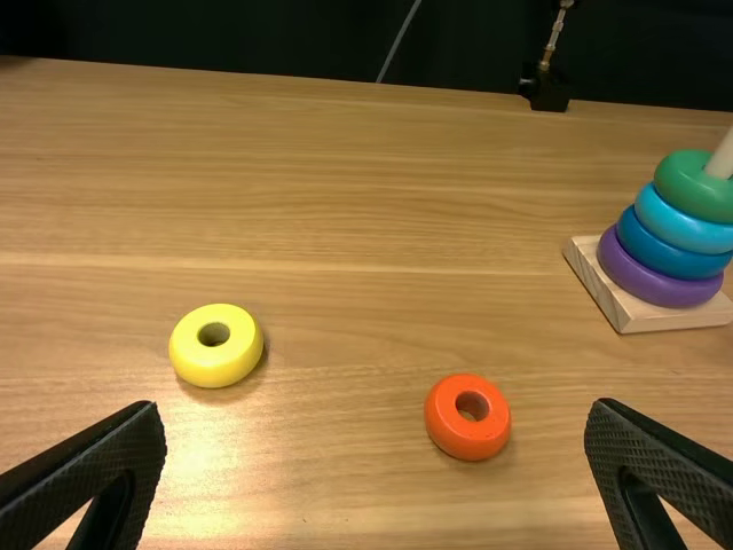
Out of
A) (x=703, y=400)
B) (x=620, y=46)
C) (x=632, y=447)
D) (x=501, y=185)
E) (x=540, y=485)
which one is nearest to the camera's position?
(x=632, y=447)

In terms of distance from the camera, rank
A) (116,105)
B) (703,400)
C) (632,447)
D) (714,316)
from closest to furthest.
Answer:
(632,447) < (703,400) < (714,316) < (116,105)

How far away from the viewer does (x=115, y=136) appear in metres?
0.41

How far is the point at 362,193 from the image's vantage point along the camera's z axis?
0.38 m

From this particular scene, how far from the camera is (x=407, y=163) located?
43.0cm

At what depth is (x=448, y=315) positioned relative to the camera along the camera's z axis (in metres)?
0.29

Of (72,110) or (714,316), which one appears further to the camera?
(72,110)

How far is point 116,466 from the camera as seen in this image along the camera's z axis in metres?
0.07

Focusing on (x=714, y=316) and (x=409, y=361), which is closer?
(x=409, y=361)

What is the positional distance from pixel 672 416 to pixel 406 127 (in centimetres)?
36.0

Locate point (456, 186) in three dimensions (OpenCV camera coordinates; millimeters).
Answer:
(78, -79, 407)

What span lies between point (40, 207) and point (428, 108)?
40.0cm

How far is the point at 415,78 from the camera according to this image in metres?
0.61

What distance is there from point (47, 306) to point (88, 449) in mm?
244

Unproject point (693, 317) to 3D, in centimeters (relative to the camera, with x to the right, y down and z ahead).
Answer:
(20.7, 2.9, 28.5)

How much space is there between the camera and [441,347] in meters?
0.27

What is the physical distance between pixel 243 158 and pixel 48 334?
219 mm

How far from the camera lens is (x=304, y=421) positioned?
22.5 cm

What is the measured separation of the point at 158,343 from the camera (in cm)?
25.1

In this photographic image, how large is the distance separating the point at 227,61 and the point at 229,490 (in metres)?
0.53

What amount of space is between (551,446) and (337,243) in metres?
0.19

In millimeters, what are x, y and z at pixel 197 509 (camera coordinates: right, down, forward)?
(-74, 102, 191)

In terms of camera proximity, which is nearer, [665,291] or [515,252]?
[665,291]
